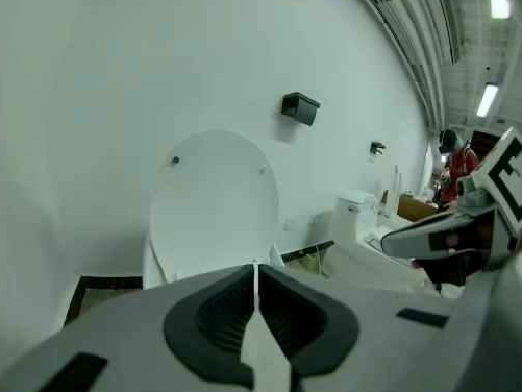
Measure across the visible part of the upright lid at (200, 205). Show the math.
True span ≈ 35.9 cm
Edge pixels: (150, 214), (278, 192)
Span in the image = √((278 - 150)² + (214 - 192)²) = 130 px
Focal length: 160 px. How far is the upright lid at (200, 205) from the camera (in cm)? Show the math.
Depth = focal length · true span / span in the image = 160 · 35.9 / 130 = 44.2 cm
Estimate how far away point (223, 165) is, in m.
0.414
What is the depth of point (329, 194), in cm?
116.7
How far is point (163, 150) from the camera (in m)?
0.570
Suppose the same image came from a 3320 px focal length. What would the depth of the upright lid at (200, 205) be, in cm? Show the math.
Depth = focal length · true span / span in the image = 3320 · 35.9 / 130 = 916.8 cm
